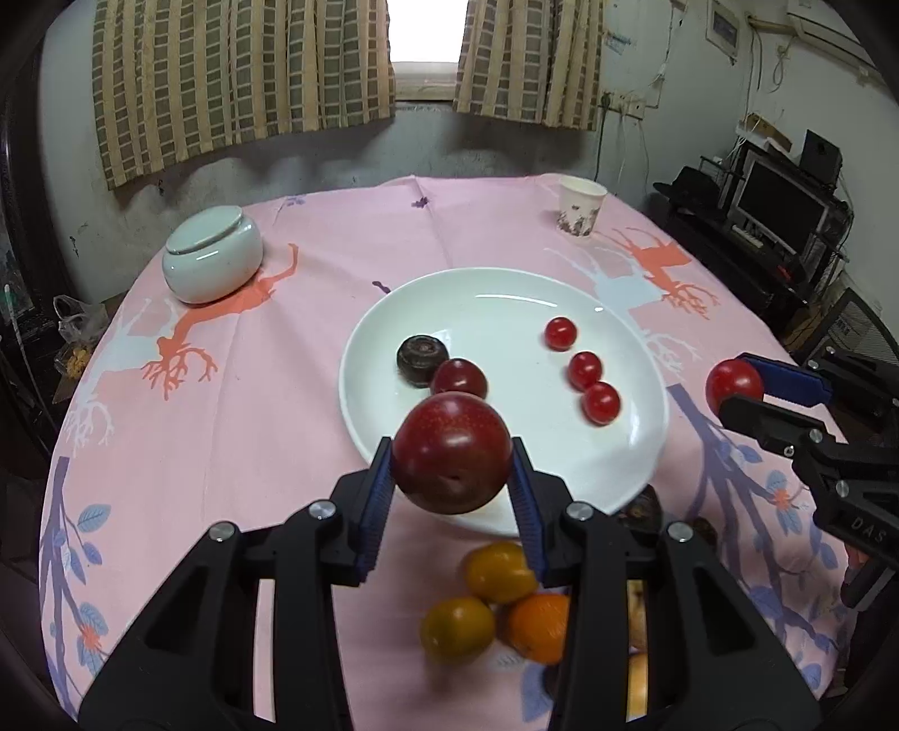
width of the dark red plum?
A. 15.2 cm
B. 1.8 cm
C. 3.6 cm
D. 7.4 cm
C. 3.6 cm
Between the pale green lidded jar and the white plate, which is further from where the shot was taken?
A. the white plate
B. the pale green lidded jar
B. the pale green lidded jar
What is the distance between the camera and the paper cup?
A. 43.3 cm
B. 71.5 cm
A. 43.3 cm
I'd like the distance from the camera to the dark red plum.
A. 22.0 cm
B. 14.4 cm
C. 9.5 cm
C. 9.5 cm
